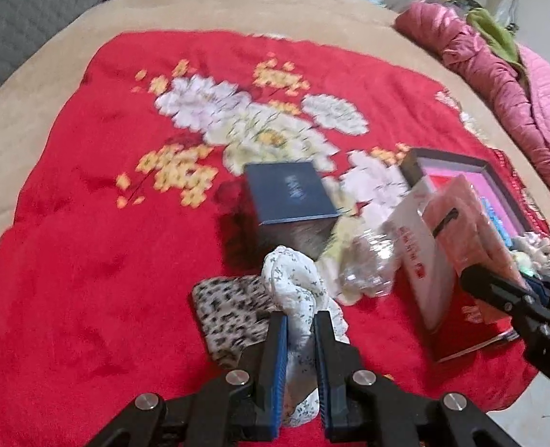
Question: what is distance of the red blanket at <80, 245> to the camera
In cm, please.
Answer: 23.8 cm

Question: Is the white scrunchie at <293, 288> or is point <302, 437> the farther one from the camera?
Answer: point <302, 437>

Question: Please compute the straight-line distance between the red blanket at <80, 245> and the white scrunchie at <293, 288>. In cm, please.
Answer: 22.6 cm

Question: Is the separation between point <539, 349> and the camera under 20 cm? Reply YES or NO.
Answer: YES

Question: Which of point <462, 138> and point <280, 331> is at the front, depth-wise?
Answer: point <280, 331>

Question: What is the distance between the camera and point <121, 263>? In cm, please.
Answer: 24.3 cm

